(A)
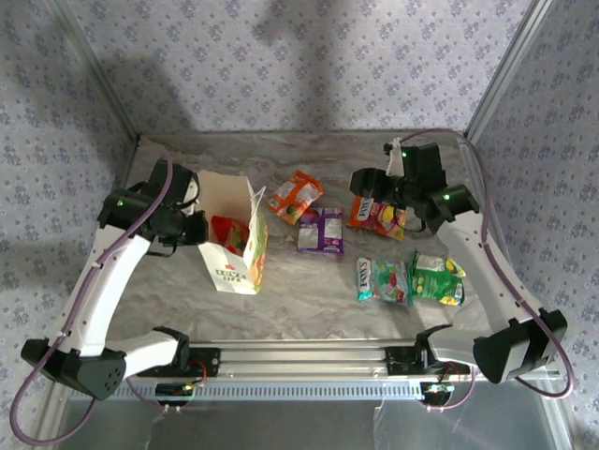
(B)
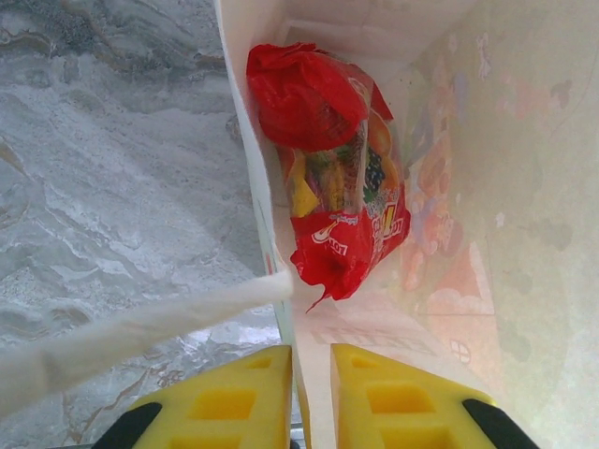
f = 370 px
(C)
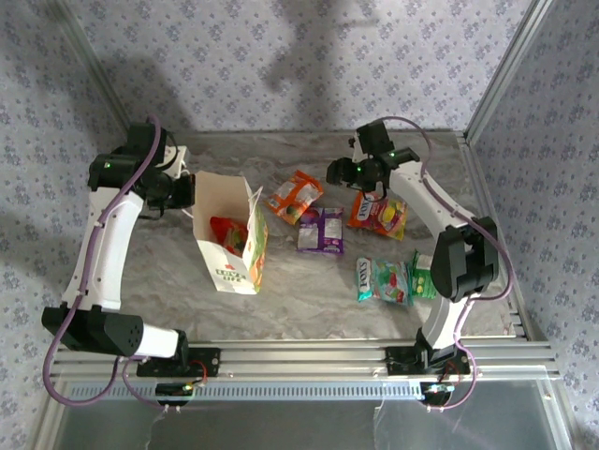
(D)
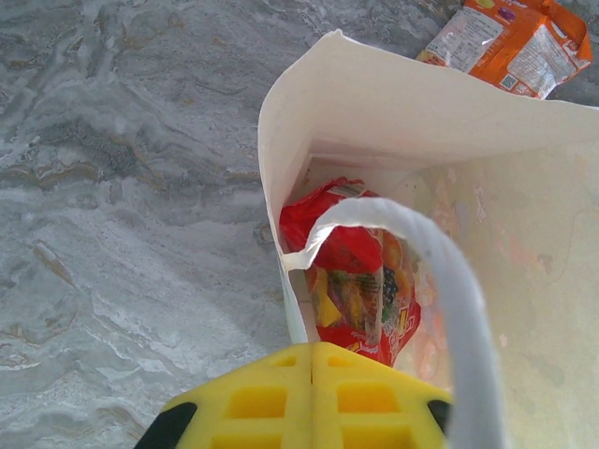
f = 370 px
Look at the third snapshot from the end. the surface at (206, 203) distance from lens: 32 centimeters
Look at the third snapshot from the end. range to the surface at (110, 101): 30 centimeters
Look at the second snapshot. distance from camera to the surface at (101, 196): 31 centimeters
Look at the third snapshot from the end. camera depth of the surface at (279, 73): 20 centimeters
